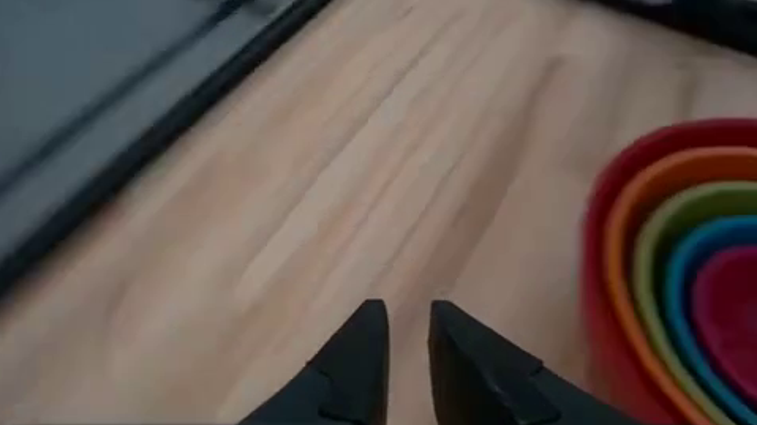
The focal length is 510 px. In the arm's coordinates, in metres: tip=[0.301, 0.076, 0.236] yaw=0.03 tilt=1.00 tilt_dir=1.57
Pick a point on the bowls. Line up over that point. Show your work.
Bowls: pixel (748, 288)
Spot straight below the gripper: below the picture
Gap right in the picture ≈ 0.241 m
Gap up in the picture ≈ 0.124 m
Picture right, in the arm's axes = (cos(yaw), sin(yaw)) = (cos(0.03), sin(0.03)) = (1.000, 0.030)
Picture up, in the arm's axes = (-sin(yaw), cos(yaw)) = (-0.030, 1.000)
Move = gap right · picture right + gap up · picture up = 0.241 · (1.000, 0.030) + 0.124 · (-0.030, 1.000) = (0.237, 0.131) m
Target = tip + move = (0.301, 0.076) + (0.237, 0.131) = (0.538, 0.207) m
Distance to move = √(0.237² + 0.131²) = 0.271 m
Lined up already (within 0.02 m)? 0.271 ≥ 0.02, so no
